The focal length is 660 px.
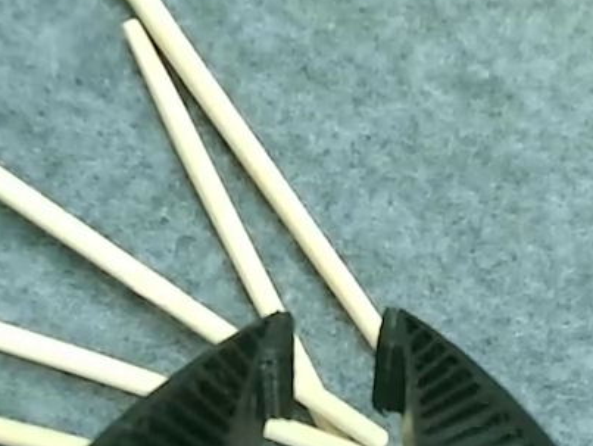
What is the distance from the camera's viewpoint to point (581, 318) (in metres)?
0.161

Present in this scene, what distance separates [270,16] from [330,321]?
0.233 ft

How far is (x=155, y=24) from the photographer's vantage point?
0.460ft

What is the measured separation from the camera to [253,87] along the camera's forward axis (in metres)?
0.147

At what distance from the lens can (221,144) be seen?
0.149m

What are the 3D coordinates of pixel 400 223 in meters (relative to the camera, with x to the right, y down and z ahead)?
(0.024, 0.000, 0.154)

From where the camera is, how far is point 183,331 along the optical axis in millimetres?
157

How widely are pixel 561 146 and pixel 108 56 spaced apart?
0.340 ft

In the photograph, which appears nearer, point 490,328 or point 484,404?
point 484,404

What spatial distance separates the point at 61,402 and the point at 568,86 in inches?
5.45

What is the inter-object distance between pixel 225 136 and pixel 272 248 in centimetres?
2.8

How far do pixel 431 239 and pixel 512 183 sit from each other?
2.3 cm

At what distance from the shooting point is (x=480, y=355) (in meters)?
0.162

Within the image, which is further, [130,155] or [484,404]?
[130,155]

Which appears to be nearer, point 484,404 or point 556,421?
point 484,404

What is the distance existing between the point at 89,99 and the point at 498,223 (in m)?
0.096

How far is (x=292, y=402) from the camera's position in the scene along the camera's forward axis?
4.85 inches

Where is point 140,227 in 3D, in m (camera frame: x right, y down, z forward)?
(-0.035, 0.001, 0.152)

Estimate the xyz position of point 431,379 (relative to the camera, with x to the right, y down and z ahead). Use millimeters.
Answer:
(22, 26, 109)

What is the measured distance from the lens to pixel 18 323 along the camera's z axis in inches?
6.08

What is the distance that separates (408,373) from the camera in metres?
0.111
